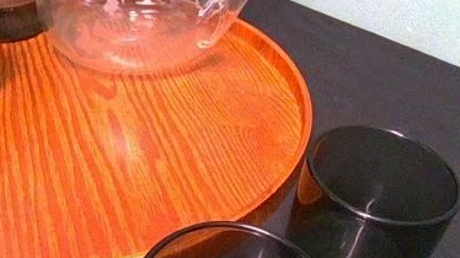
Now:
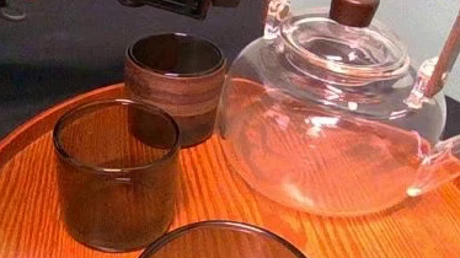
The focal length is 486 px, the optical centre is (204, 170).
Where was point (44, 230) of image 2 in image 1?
out of view
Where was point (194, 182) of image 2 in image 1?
[22, 64]
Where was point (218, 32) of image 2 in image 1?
out of view
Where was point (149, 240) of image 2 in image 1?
out of view
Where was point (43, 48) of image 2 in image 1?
out of view
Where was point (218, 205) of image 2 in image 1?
[43, 80]
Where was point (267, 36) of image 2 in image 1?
out of view
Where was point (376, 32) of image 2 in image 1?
out of view
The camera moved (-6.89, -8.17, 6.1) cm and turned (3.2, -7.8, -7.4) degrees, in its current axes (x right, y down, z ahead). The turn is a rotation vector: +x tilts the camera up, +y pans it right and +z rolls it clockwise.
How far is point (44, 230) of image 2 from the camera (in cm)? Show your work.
Same point in image 1: out of view, so can't triangulate
Depth ≈ 27.4 cm
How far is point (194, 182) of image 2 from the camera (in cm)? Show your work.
Same point in image 1: (22, 64)
Lens distortion: small
Corrected for the turn = (22, 64) rotated by (-3.2, 7.8, 7.4) degrees = (108, 78)
Shift in y = 78 − 182 = -104 px
Pixels from centre = 78 − 170 = -92 px
Depth = (focal length × move down − pixels from centre × move ahead) ÷ shift = (486 × (-8.17) − (-92) × 6.1) ÷ (-104) = (-3970.62 − (-561.2)) ÷ (-104) = -3409.42 ÷ (-104) = 32.8 cm
